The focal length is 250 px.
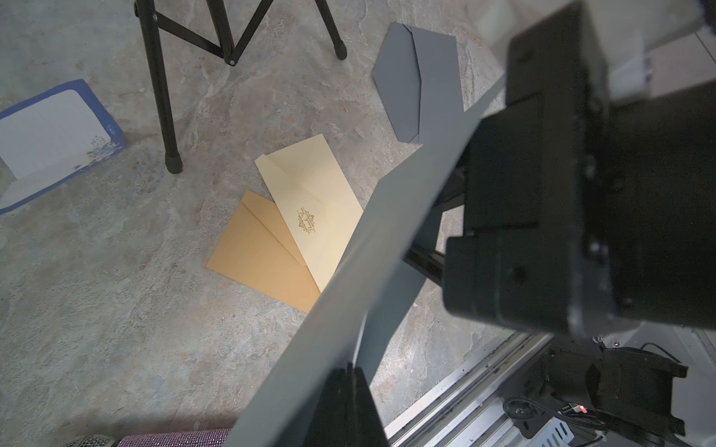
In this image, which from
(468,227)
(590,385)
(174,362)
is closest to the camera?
(468,227)

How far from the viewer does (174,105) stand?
0.338m

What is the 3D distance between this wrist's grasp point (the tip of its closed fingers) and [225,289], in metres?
0.263

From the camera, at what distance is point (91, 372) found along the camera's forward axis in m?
0.267

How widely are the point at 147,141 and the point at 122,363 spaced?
250mm

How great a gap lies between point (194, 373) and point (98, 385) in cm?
9.3

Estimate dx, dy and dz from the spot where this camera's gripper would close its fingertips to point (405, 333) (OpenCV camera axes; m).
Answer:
(0.079, 0.078, 0.251)

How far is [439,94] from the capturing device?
436mm

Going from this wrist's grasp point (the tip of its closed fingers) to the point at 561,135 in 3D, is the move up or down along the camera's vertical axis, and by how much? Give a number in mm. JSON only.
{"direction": "up", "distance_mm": 69}

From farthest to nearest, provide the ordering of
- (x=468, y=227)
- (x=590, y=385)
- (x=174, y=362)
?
(x=590, y=385)
(x=174, y=362)
(x=468, y=227)

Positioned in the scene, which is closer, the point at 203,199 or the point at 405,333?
the point at 203,199

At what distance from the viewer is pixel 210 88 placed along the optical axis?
353 millimetres

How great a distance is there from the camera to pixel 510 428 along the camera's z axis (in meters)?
0.348

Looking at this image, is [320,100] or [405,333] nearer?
[405,333]

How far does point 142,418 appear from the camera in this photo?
269 mm

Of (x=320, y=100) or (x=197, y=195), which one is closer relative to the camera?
(x=197, y=195)

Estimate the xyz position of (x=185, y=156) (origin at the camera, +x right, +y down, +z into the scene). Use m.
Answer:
(-0.213, -0.097, 0.329)

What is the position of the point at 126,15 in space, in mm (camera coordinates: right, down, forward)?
(-305, -286, 346)

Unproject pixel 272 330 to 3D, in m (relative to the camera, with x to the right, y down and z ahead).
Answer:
(-0.094, 0.111, 0.312)

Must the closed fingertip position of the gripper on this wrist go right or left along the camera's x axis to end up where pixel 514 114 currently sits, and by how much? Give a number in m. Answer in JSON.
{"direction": "right", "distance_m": 0.038}

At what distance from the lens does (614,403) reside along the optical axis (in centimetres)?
27.3

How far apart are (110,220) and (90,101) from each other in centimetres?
15.0

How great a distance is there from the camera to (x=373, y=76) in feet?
1.359

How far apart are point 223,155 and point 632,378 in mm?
541

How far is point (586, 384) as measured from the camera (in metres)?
0.311

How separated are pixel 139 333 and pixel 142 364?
3.1 cm

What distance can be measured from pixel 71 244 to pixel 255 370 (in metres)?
0.250
